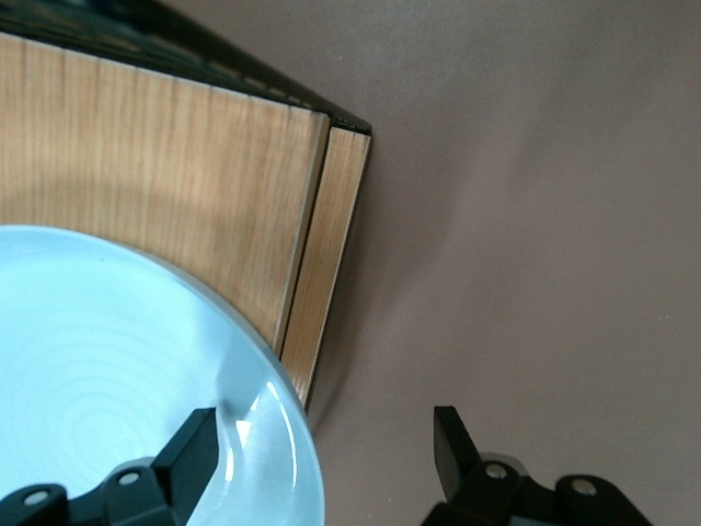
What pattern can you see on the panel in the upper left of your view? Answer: It has a striped wood grain.
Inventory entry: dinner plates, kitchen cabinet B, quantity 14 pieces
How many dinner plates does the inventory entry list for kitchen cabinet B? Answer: 14 pieces
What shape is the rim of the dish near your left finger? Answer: Its rim is round, though only part of it is in view.
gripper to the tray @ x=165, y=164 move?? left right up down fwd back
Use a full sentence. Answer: The end effector reaches the tray @ x=165, y=164 with its fingertips after moving 5.0 centimetres to the left, 9.5 centimetres up and 1.6 centimetres back.
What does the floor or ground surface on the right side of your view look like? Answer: It is a plain, smooth-looking brownish-grey surface.
